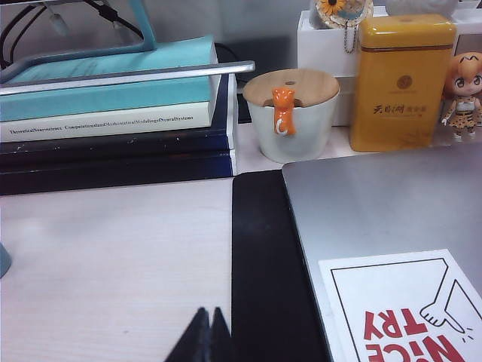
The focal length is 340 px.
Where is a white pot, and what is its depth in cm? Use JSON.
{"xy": [290, 117], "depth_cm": 33.8}
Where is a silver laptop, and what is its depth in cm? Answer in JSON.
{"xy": [376, 204], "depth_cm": 29.9}
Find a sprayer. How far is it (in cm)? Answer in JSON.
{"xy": [3, 260], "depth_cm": 29.4}
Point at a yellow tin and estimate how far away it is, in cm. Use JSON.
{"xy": [404, 79], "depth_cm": 33.2}
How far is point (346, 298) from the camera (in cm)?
22.4
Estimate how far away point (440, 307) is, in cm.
21.2
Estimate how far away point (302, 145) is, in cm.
36.8
